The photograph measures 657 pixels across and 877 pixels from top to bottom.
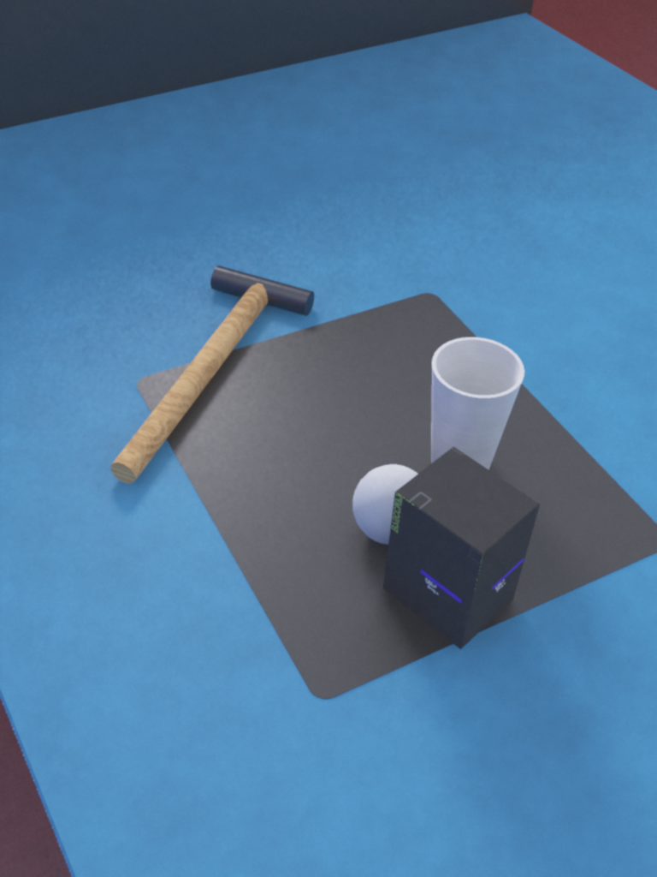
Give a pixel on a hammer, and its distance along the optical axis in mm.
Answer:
[209,360], 972 mm

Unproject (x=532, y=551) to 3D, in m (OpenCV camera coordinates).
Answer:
(0.173, 0.096, 0.848)

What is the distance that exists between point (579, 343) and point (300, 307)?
0.967 ft

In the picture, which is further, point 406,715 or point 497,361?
point 497,361

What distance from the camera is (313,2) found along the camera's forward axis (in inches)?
56.73

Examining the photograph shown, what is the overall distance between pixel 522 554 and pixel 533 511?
5.1 cm

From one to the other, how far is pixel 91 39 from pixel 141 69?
8.3 centimetres

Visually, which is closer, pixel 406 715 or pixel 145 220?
pixel 406 715

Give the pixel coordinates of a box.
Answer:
[458, 545]

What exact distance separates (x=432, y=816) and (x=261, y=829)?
0.12 metres

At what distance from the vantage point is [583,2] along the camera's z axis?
12.726ft

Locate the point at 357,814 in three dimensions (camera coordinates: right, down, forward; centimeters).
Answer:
(2.0, 25.6, 68.1)

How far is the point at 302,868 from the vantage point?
2.147ft

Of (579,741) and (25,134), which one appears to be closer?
(579,741)

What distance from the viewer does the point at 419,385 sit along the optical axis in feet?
3.25

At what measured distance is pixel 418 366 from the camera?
1.01 m

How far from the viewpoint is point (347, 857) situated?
661 mm

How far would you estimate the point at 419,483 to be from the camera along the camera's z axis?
737 mm

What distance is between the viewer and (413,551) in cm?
75.4
